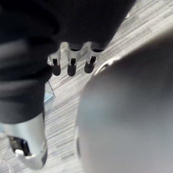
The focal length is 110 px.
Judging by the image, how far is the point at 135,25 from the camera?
2.074ft

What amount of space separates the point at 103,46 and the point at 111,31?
79 mm

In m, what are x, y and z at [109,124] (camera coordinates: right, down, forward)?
(0.017, 0.029, 0.085)

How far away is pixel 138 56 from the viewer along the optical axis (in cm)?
11.2

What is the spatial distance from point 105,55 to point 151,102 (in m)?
0.607

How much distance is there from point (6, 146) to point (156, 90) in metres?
0.980

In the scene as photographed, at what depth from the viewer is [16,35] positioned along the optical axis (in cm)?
3.7

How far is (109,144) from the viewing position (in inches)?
3.14

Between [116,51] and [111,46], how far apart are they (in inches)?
1.86

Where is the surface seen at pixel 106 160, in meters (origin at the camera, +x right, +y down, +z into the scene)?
(0.014, 0.053, 0.078)

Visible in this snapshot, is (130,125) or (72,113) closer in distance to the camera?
(130,125)

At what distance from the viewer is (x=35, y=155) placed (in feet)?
0.189

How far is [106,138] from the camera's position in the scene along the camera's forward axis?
0.083 metres

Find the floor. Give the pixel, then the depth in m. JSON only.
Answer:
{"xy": [64, 104], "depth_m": 0.650}

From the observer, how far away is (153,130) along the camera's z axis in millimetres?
65

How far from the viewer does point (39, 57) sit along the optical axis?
4.6cm

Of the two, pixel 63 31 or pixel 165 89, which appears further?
pixel 165 89
